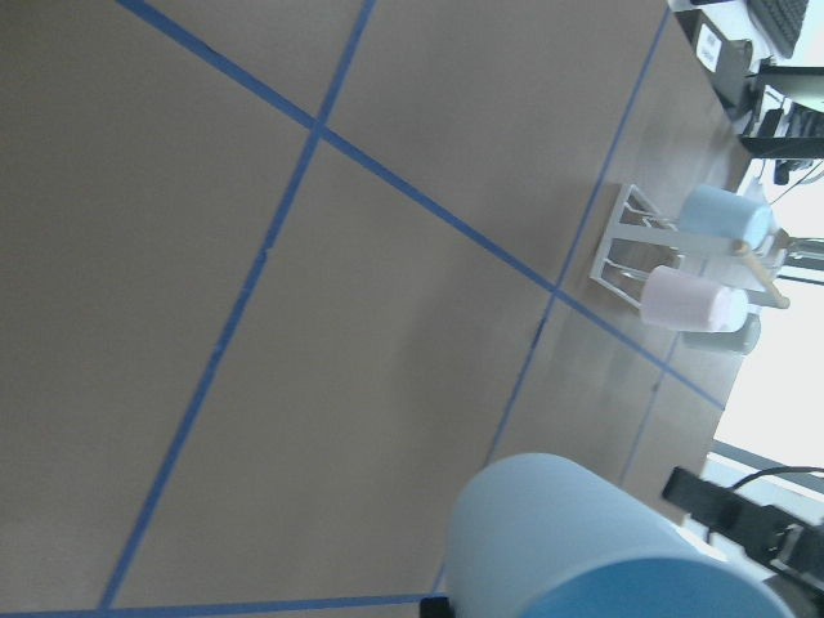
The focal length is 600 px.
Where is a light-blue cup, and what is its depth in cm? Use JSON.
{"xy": [713, 211], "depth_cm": 72.1}
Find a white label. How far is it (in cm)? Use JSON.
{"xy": [708, 50], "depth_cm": 94.7}
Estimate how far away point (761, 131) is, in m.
1.24
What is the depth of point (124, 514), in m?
0.43
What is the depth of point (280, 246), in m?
0.47
